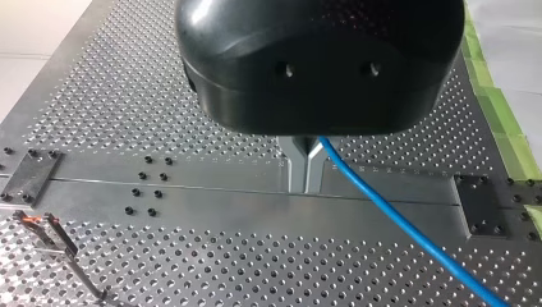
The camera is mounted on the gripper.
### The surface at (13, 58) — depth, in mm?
Roughly 1867 mm.

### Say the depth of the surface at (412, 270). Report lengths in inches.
I'd say 18.5 in.

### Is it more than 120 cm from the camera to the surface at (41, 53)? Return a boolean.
True

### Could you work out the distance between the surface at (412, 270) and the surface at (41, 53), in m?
I get 1.969 m.

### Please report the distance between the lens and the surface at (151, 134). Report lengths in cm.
It's 61.2 cm away.

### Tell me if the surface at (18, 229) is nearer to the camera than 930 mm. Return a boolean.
True

